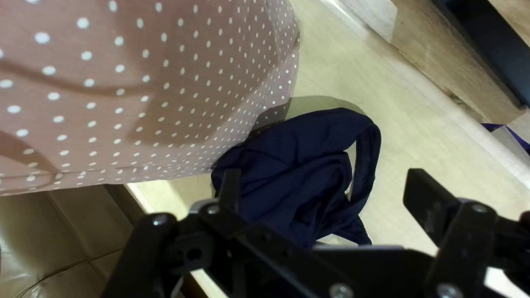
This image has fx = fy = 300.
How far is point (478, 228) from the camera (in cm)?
9.8
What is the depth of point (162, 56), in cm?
18.6
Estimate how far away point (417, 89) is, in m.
0.44
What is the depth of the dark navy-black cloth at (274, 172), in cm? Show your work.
True span ≈ 22.7 cm
Opposite edges: (216, 167), (373, 182)
Apparent span = √((373 − 216)² + (182 − 167)²) = 158 px
Depth = focal length × true span ÷ apparent span = 300 × 22.7 ÷ 158 = 43.1 cm
